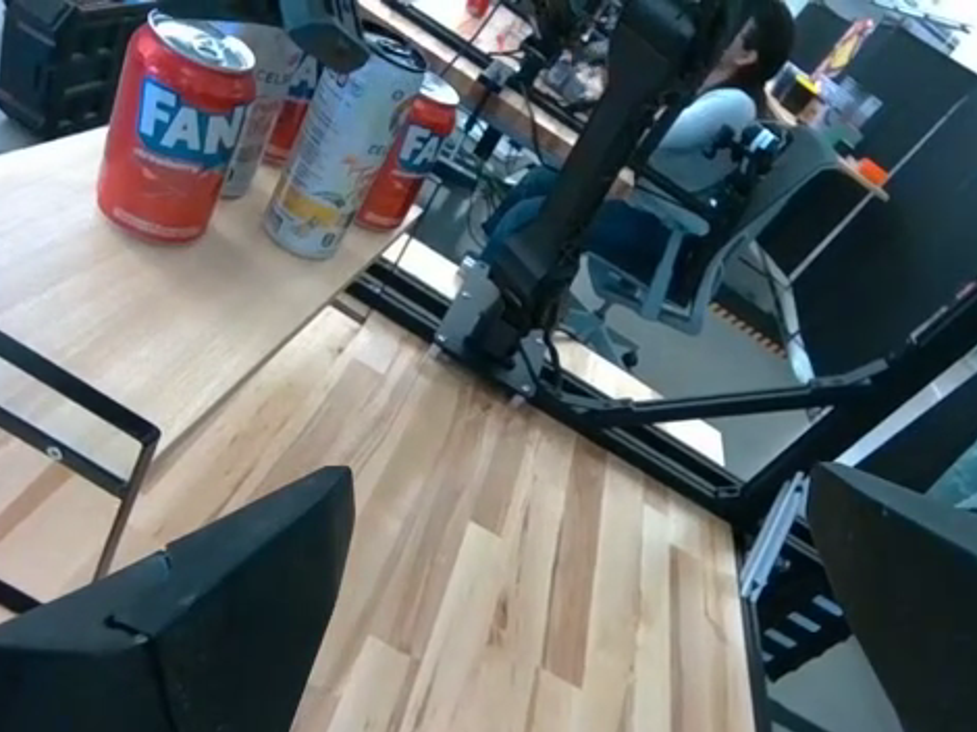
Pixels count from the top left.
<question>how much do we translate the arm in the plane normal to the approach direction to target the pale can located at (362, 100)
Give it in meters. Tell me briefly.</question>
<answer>Correction is 0.111 m to the left and 0.076 m up.</answer>
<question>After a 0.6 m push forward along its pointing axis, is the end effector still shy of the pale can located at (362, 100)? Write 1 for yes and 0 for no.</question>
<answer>0</answer>
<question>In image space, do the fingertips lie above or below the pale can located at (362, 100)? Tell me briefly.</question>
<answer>In the picture, the fingertips are below the pale can located at (362, 100).</answer>
